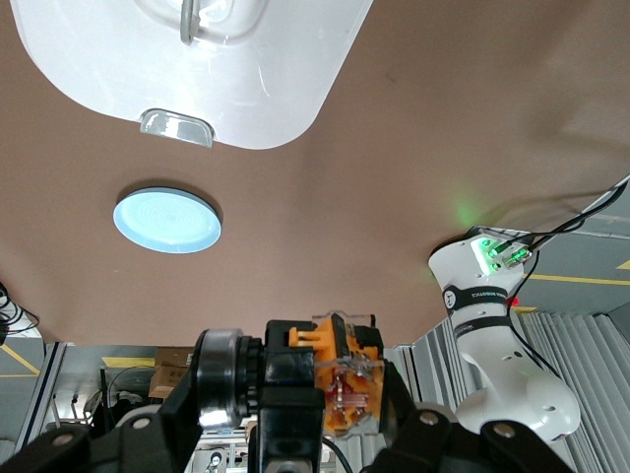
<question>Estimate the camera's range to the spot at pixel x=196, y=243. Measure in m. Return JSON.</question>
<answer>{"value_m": 0.749}</answer>
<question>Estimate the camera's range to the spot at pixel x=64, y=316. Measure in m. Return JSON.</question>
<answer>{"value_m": 1.017}</answer>
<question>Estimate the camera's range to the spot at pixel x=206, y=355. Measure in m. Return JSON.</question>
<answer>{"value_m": 0.133}</answer>
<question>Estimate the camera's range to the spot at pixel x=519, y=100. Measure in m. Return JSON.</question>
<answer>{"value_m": 0.529}</answer>
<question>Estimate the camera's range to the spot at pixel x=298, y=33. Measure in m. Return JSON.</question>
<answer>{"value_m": 0.288}</answer>
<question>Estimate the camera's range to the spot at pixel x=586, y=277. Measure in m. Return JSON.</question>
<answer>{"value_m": 2.515}</answer>
